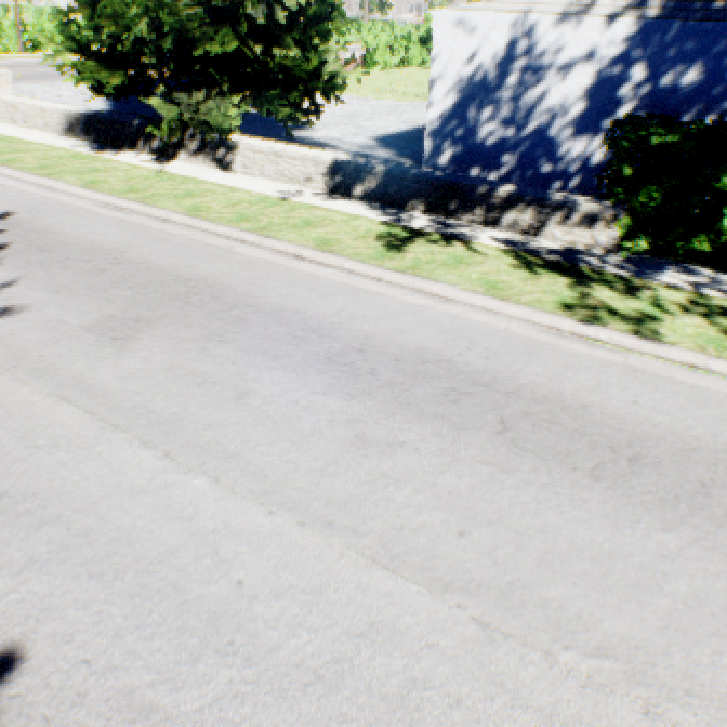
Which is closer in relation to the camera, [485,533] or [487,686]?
[487,686]

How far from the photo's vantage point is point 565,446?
6.20 meters

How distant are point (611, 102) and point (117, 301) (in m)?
9.94

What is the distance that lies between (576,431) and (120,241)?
709 centimetres

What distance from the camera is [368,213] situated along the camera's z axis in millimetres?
11753

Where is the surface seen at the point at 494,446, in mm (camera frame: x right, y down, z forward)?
(1109, 656, 6134)

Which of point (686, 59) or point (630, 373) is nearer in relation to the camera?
point (630, 373)

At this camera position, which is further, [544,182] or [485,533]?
[544,182]

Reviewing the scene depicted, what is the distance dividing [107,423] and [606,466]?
4.22 m

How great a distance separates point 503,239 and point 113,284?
19.4ft

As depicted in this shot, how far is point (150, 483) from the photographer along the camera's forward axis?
5448 millimetres

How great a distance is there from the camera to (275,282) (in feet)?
29.8

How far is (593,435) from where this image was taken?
6.38 meters

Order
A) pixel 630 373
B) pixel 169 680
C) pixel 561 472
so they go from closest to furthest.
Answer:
pixel 169 680 < pixel 561 472 < pixel 630 373

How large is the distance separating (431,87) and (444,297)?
25.2ft

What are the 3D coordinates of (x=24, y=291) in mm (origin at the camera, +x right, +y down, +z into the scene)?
(-4153, -916, 8363)

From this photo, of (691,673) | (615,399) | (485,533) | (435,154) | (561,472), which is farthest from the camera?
(435,154)

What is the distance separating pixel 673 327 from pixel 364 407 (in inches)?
161

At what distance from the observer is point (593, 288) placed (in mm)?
9180

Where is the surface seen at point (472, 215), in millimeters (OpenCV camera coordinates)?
(1845, -2529, 11442)

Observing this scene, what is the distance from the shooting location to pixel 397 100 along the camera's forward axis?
85.7ft

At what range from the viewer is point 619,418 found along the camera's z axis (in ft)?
21.8

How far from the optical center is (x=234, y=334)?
7.68 meters
